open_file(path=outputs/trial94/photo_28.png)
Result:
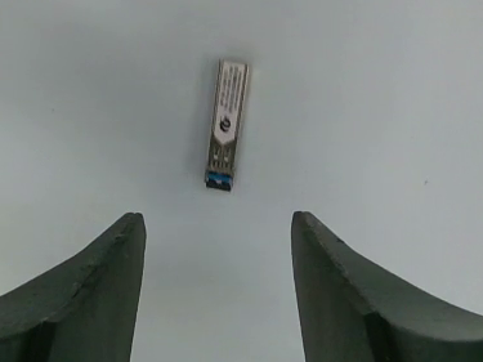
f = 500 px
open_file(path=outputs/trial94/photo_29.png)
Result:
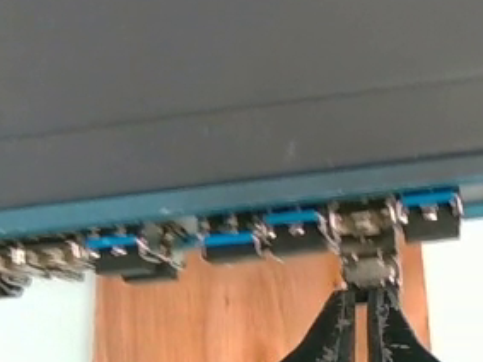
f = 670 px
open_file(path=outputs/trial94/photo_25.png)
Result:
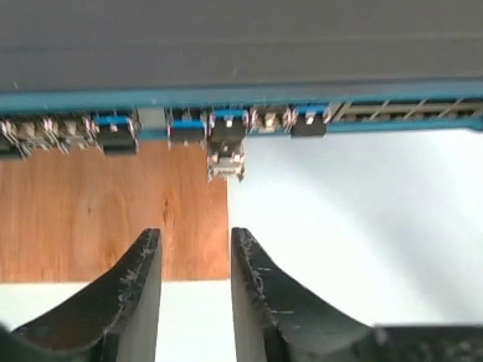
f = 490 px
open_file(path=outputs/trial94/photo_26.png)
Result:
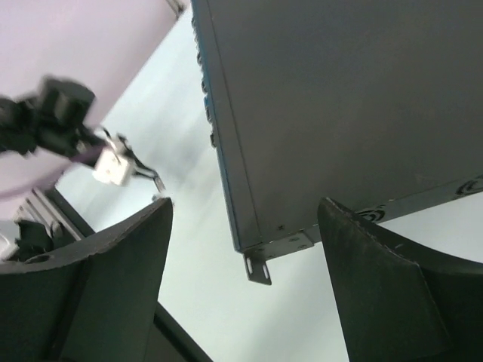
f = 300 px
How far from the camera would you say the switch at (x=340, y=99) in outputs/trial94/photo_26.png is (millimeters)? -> 220 mm.
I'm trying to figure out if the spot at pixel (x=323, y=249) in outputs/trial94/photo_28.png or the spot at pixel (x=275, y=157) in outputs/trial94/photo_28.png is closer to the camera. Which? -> The spot at pixel (x=323, y=249) in outputs/trial94/photo_28.png.
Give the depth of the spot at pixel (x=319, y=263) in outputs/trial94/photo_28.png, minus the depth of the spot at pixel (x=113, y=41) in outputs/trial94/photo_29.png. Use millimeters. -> -43 mm.
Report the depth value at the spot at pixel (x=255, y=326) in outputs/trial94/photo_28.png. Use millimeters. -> 267 mm.
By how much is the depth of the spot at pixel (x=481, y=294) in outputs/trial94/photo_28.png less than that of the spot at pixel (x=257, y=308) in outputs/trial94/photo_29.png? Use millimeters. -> 191 mm.
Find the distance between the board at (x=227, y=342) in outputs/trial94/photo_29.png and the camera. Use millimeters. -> 427 mm.
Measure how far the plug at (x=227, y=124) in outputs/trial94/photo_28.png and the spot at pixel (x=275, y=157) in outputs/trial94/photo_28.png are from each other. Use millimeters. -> 26 mm.
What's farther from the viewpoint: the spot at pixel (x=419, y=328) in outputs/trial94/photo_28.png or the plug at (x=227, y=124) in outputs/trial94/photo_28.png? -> The plug at (x=227, y=124) in outputs/trial94/photo_28.png.
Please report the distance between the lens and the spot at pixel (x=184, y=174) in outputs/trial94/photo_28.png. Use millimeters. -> 237 mm.
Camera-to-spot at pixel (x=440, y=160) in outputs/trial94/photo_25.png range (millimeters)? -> 506 mm.
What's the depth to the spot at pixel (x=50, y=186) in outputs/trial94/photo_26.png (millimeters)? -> 867 mm.
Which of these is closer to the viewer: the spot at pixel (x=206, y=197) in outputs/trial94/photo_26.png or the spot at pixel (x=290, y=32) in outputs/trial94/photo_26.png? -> The spot at pixel (x=290, y=32) in outputs/trial94/photo_26.png.
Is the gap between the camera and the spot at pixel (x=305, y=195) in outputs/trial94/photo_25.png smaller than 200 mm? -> No.
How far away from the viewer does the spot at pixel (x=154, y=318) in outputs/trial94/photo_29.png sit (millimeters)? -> 446 mm.
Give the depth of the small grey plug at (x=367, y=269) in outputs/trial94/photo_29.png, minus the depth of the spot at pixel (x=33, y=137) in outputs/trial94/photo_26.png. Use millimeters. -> -292 mm.
